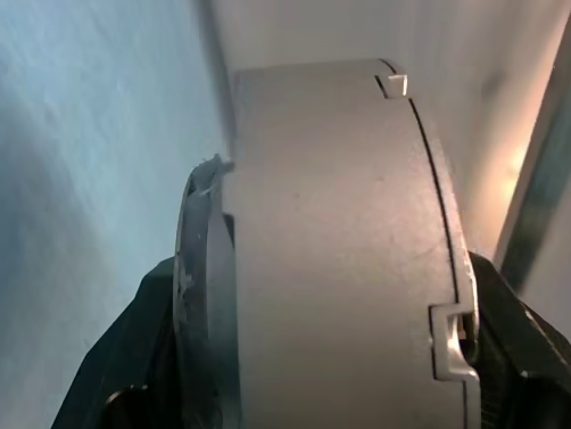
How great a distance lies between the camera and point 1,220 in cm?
14.8

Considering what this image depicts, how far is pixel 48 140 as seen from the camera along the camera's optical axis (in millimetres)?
184

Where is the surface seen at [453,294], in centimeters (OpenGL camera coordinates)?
(2.3, -1.1, -6.4)

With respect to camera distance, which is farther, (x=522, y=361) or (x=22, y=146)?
(x=22, y=146)

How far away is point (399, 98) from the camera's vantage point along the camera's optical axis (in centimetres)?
7.7

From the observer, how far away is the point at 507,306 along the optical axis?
0.243 feet

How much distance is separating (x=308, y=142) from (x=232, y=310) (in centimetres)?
2.8

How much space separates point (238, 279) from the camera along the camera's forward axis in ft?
0.203

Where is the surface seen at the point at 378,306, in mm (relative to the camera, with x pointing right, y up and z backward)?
(13, -13, -62)

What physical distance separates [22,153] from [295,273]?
0.147 m

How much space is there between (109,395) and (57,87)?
0.175 m

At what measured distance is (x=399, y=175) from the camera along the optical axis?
0.069m

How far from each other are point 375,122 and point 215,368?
0.046 m

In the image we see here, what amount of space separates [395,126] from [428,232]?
0.061 ft

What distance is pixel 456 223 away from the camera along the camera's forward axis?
0.067 metres

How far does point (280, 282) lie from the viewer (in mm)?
62

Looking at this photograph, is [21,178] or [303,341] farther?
[21,178]

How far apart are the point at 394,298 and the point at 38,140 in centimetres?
16.7

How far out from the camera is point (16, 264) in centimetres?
15.5

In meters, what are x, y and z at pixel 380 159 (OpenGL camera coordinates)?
(0.015, 0.008, -0.070)
